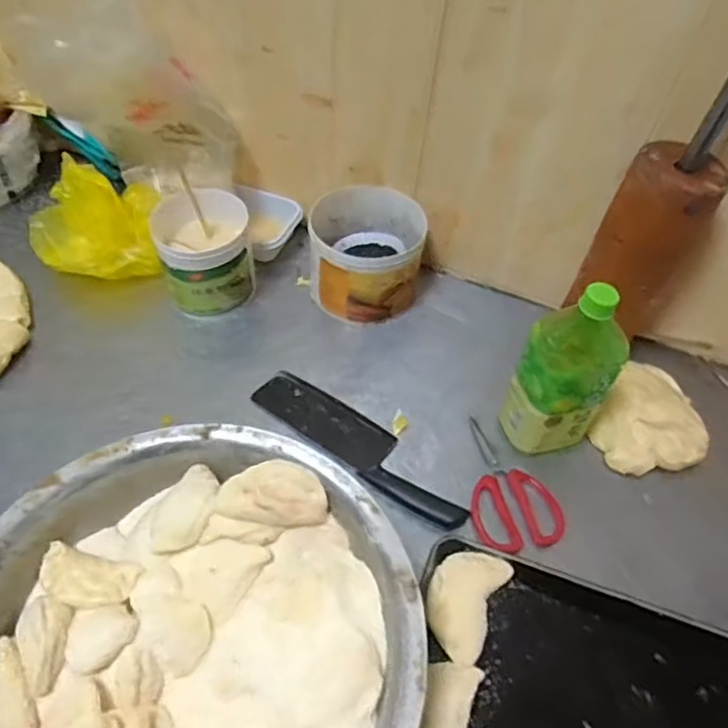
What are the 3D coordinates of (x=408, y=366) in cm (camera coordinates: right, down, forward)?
(5.7, 0.4, 78.8)

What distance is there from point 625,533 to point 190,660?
453 millimetres

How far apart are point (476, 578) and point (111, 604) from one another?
0.329 m

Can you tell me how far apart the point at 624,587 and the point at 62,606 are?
52.5cm

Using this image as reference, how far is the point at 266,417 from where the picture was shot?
724 millimetres

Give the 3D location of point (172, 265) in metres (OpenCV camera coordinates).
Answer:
(-0.231, -0.118, 0.750)

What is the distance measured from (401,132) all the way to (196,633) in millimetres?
593

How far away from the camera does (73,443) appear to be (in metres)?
0.691

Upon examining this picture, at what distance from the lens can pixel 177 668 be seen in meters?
0.506

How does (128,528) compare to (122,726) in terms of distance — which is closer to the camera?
(122,726)

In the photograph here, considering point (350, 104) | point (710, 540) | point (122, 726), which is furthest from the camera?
point (350, 104)

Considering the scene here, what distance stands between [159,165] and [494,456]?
0.620 metres

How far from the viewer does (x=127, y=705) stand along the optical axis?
1.610 ft

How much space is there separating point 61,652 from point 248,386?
0.355m

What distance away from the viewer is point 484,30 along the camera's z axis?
0.637 m

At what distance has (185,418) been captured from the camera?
2.393 ft

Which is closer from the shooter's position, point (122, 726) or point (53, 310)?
point (122, 726)

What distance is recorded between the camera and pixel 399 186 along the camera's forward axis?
814 millimetres

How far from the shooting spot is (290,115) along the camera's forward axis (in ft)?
2.652

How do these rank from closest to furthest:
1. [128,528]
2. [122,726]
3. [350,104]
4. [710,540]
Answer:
[122,726] < [128,528] < [710,540] < [350,104]

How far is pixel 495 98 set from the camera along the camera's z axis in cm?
68.5

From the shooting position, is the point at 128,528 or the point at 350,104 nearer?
the point at 128,528

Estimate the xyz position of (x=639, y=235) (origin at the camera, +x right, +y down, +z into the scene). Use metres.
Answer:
(0.279, -0.129, 0.629)
